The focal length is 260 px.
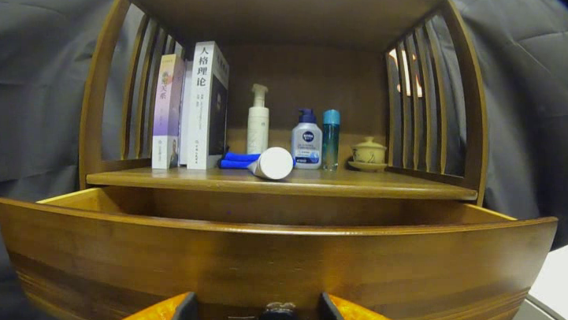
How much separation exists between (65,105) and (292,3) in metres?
0.782

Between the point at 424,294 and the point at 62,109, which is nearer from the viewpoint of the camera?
the point at 424,294

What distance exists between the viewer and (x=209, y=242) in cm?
12.8

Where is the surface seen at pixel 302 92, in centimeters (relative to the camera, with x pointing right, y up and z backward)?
(4.9, 19.5, -62.9)

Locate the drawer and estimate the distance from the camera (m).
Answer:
(277, 267), 0.129 m

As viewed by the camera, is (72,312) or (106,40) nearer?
(72,312)

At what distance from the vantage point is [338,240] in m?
0.131

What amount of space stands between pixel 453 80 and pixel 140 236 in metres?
1.494

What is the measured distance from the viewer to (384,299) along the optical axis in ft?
0.434

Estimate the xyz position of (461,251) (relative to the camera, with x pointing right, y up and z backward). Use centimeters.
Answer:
(12.3, -6.5, -13.6)

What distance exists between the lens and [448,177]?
35.3 cm

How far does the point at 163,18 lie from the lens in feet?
1.423

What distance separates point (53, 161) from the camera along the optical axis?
57.5cm

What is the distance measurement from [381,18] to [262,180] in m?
0.474

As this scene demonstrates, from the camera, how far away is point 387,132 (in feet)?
2.041

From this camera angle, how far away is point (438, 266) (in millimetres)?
135

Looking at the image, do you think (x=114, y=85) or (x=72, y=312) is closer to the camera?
(x=72, y=312)

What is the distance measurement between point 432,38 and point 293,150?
39.9cm

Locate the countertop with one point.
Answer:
(370,183)
